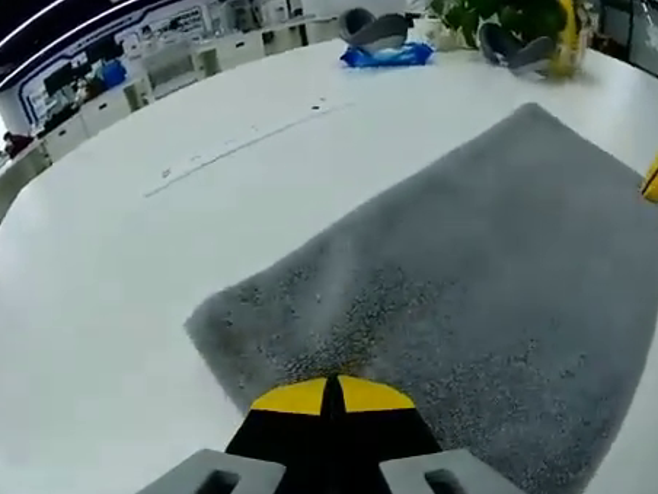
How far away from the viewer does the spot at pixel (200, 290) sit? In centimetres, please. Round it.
About 18 centimetres.
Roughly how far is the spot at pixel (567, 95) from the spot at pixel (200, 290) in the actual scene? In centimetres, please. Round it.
Just about 58 centimetres.
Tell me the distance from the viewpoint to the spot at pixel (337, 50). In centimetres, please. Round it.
Approximately 71 centimetres.
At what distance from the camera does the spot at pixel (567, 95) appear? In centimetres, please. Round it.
Roughly 35 centimetres from the viewpoint.
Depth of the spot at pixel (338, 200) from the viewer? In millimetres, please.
224 millimetres or so.
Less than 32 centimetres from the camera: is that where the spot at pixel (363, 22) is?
no
